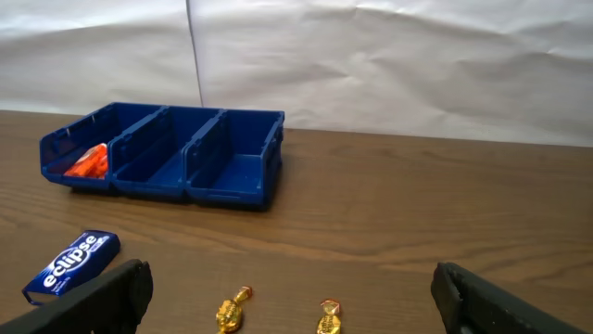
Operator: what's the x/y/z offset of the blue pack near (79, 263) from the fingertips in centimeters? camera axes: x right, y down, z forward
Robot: (-20.4, 5.8, 18.5)
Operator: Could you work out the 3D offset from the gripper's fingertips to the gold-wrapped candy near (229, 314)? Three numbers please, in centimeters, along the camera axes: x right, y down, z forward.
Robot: (-5.6, 9.2, 15.6)
